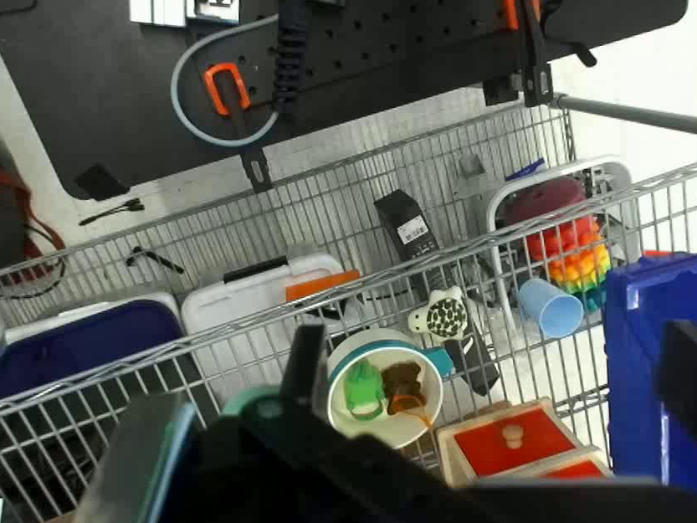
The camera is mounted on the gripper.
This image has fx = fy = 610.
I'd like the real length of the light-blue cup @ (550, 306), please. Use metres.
I'd say 0.078 m.
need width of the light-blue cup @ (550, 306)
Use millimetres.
It's about 45 mm across.
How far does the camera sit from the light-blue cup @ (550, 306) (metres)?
Roughly 0.678 m from the viewpoint.
